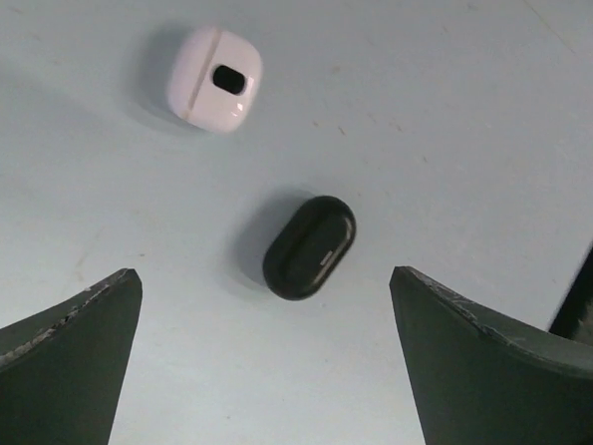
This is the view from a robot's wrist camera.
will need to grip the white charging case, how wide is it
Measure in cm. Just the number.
4.5
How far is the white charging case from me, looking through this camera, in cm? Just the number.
22.5
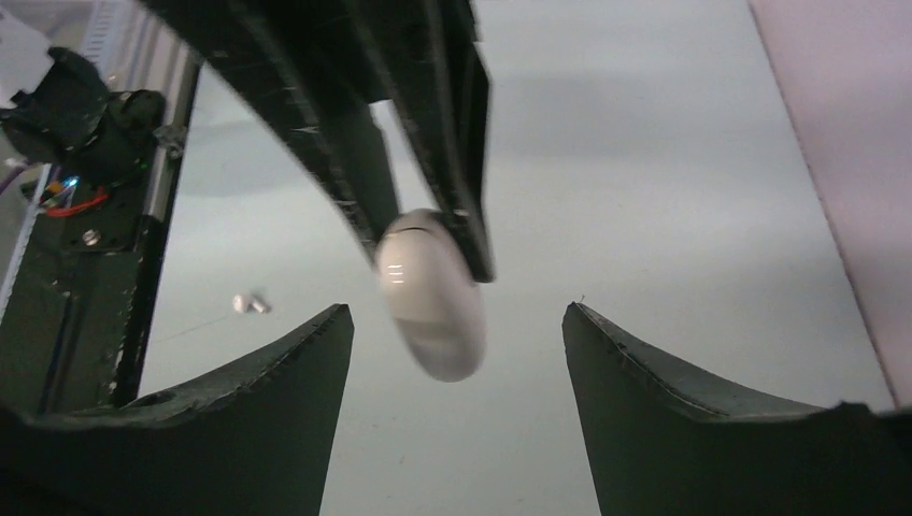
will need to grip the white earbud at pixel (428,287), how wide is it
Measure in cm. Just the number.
2.7
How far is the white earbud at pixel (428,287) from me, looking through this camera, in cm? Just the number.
13.2
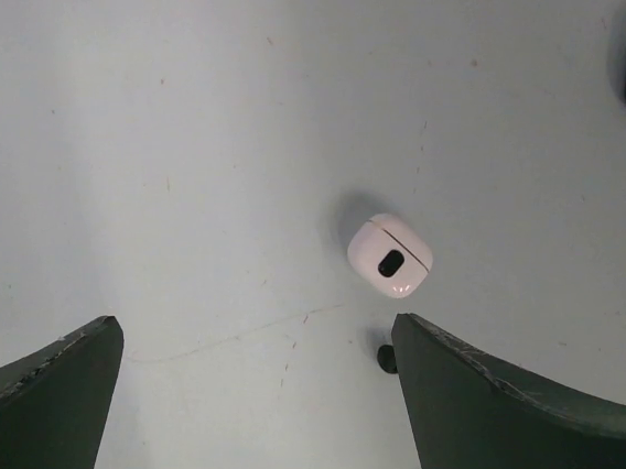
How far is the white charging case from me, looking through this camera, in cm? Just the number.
30.3
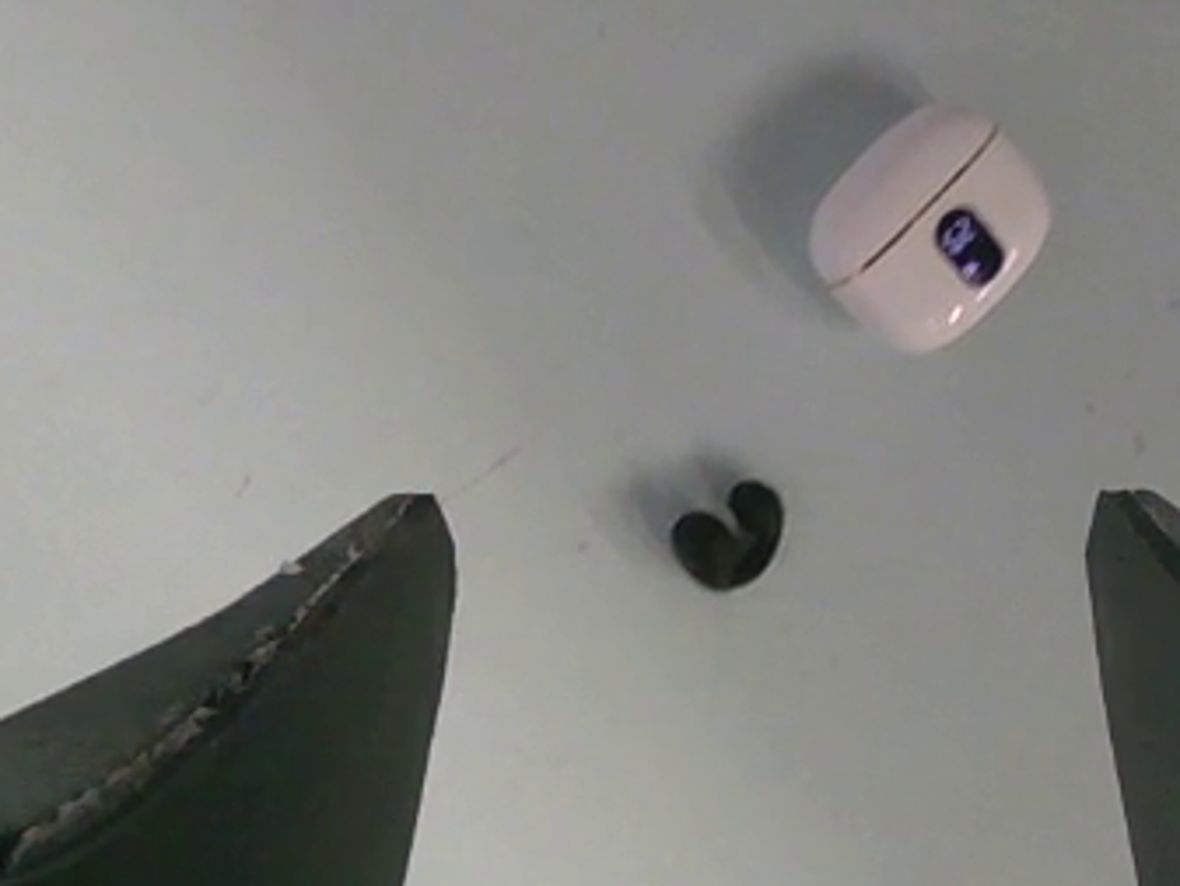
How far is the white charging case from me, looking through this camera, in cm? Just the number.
33.1
